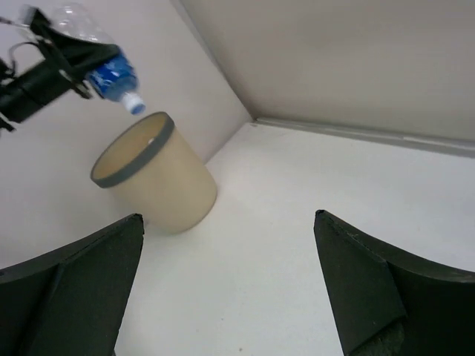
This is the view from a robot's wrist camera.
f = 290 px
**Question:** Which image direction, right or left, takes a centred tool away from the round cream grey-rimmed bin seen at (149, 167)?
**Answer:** Right

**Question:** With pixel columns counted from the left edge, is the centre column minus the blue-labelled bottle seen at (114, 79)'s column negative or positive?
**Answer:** Positive

